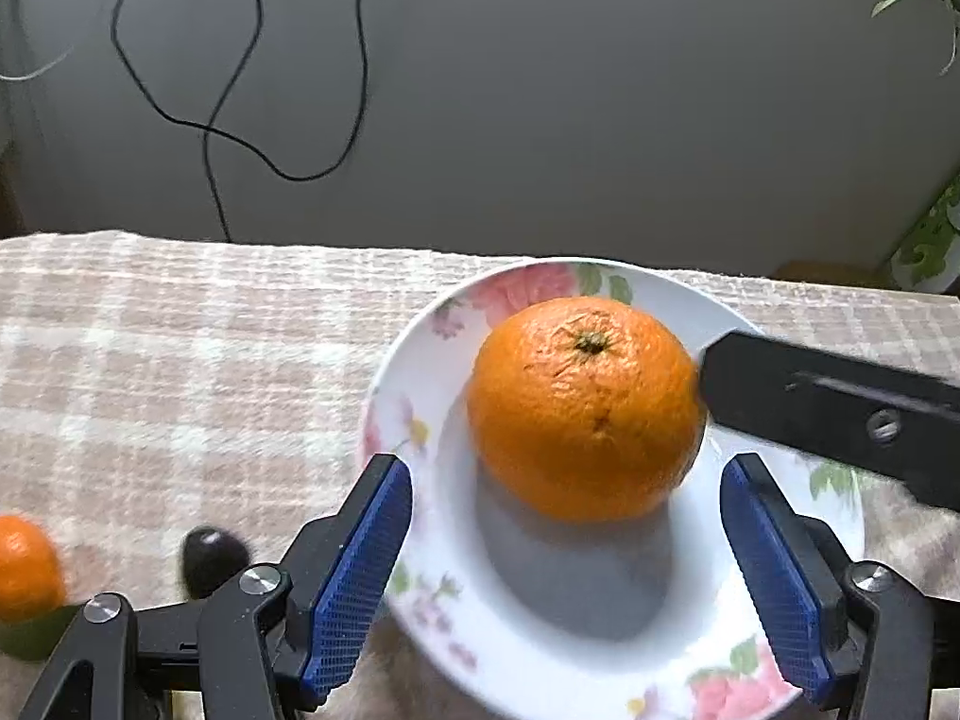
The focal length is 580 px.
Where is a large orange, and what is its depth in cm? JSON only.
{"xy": [585, 416], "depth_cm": 15.5}
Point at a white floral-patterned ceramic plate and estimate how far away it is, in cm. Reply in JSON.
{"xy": [611, 637], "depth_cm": 16.6}
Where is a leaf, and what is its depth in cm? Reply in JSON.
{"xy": [743, 659], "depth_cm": 15.6}
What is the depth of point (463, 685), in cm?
12.2
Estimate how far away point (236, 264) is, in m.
0.222
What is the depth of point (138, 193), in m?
0.449
